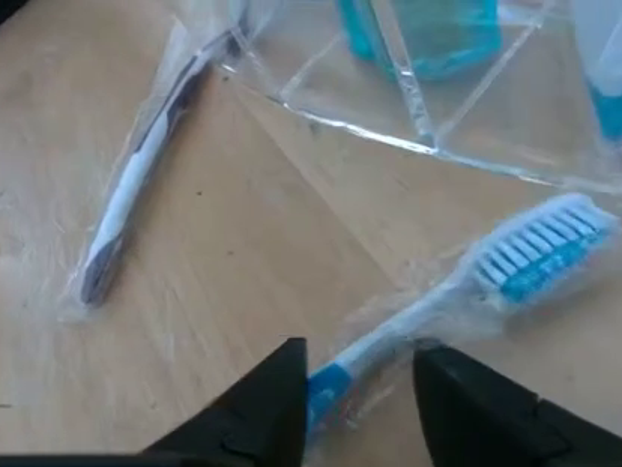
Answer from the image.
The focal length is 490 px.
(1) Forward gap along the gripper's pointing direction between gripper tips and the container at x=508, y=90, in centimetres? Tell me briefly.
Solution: 4.8 cm along the approach axis.
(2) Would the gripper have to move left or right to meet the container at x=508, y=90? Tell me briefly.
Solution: Going by the photo, right.
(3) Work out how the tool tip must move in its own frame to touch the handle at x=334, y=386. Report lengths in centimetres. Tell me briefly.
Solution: Estimate: 0.6 cm left, 0.5 cm down and 0.4 cm back.
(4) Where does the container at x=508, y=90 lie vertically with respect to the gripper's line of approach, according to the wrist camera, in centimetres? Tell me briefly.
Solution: Estimate: 5.6 cm up.
